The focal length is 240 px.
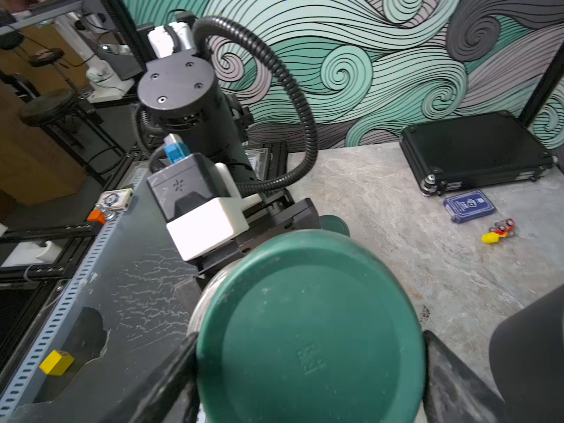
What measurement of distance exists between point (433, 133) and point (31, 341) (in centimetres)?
104.9

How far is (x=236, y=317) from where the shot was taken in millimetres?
81

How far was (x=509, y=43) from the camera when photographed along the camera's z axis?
0.509 m

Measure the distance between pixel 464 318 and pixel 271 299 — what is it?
495mm

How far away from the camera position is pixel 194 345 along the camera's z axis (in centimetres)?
9.1

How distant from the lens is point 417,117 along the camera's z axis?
0.668 meters

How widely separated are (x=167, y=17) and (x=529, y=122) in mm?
989

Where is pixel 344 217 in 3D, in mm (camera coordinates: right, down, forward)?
(159, 14, 582)

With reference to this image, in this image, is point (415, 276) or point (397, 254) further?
point (397, 254)

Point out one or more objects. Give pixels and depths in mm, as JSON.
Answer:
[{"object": "dark green round lid", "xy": [310, 329], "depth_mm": 77}]

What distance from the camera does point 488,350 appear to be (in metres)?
0.370

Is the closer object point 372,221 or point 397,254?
point 397,254

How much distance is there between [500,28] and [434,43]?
143 millimetres

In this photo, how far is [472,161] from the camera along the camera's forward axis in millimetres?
541

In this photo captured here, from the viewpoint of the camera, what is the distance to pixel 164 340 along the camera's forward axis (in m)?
0.497

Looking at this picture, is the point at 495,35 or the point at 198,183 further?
the point at 495,35

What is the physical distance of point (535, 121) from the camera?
602mm

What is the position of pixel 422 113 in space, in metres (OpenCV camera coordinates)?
(0.415, -0.269, 0.657)
